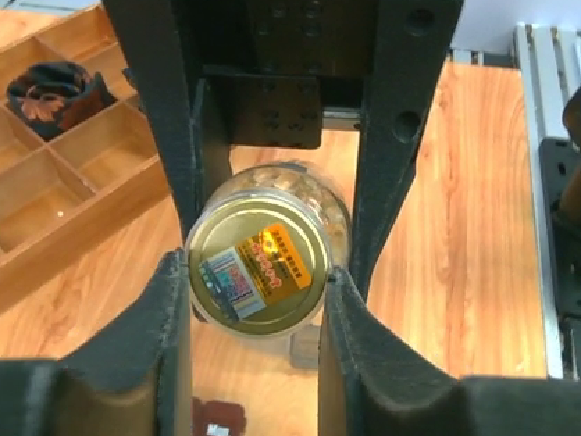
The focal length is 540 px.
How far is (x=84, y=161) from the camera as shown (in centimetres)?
51.0

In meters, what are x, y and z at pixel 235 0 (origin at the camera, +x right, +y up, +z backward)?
(-0.017, 0.069, -0.169)

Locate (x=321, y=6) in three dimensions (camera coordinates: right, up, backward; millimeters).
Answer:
(9, 63, -160)

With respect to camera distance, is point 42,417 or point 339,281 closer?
point 42,417

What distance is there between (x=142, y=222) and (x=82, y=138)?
0.10m

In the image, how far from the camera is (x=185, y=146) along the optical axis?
0.18 m

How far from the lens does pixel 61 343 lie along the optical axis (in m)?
0.41

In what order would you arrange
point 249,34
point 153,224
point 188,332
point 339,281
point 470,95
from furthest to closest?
point 470,95 → point 153,224 → point 249,34 → point 339,281 → point 188,332

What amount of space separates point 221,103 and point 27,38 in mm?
481

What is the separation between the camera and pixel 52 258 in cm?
42.9

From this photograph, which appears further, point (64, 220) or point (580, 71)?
point (580, 71)

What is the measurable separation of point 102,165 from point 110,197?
90 millimetres

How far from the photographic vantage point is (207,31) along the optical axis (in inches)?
7.10

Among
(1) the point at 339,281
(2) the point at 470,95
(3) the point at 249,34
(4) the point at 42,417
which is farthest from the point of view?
(2) the point at 470,95

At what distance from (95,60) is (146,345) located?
537 millimetres

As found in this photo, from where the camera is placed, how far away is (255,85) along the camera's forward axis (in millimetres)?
196

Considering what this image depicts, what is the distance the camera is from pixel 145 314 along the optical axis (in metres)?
0.10

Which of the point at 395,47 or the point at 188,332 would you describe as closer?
the point at 188,332

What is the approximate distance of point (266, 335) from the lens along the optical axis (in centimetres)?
14.7

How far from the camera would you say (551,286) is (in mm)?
445

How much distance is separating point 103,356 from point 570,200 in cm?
45.5

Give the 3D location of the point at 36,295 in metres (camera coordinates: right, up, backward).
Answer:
(-0.206, -0.063, -0.432)

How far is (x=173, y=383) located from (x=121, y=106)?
48.1 cm
